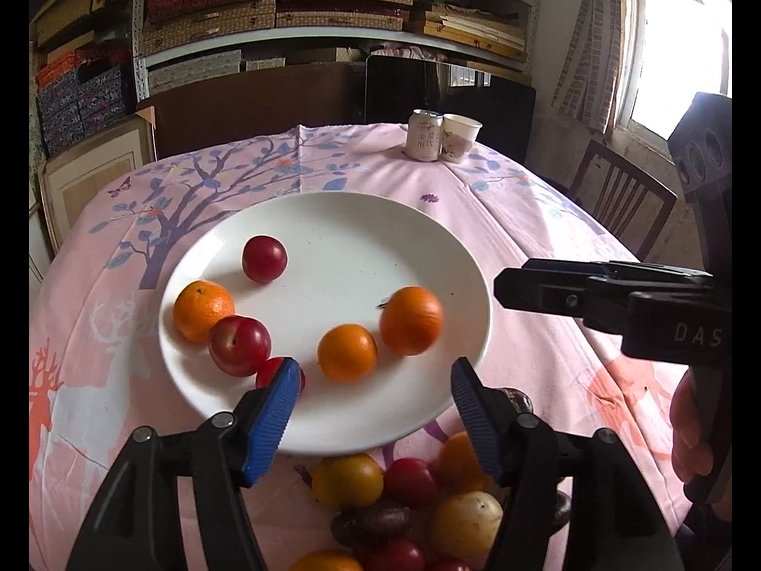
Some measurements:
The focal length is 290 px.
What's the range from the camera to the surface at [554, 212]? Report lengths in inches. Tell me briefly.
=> Approximately 15.9 in.
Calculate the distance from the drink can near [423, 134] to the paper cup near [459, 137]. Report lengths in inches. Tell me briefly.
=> approx 2.7 in
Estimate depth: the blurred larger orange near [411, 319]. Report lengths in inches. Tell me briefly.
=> The depth is 7.0 in.
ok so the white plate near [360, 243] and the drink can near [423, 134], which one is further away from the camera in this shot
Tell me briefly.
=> The drink can, by depth.
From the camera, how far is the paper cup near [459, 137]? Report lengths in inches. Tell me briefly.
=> 18.6 in, roughly.
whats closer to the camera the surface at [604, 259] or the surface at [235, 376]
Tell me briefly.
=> Should be the surface at [235, 376].
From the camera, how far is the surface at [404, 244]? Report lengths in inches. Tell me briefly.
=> I'd say 11.2 in.
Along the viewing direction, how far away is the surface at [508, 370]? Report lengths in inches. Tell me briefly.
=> Roughly 8.2 in from the viewpoint.
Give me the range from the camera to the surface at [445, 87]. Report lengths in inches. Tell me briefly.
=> Roughly 41.9 in from the viewpoint.
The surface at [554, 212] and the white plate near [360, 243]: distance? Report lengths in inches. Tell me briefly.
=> 13.1 in or so.
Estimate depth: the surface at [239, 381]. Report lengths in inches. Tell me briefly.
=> That's 6.7 in.
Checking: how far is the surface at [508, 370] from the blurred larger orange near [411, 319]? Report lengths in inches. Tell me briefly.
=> They're about 3.9 in apart.
